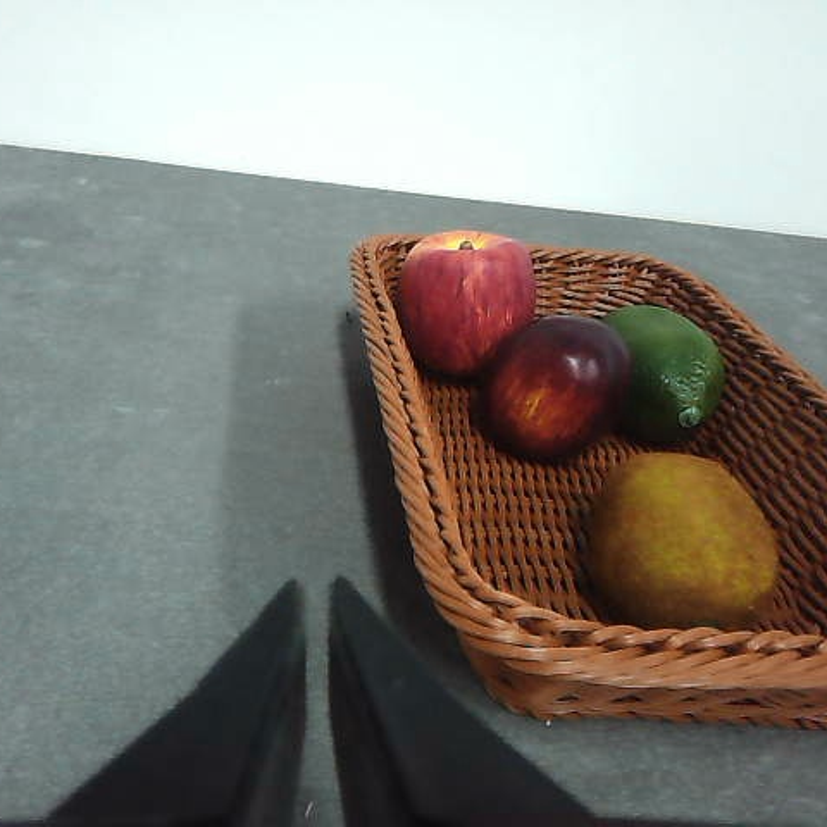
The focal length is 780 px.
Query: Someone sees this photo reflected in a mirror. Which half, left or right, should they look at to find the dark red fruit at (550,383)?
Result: left
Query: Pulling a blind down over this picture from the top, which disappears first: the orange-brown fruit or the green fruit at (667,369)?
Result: the green fruit
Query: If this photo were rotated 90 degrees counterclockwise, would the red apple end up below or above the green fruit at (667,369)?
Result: below
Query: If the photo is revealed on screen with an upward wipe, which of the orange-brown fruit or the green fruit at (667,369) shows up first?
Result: the orange-brown fruit
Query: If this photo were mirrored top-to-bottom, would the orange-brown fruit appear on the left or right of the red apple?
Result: right
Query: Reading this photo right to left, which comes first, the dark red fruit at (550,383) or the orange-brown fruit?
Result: the orange-brown fruit
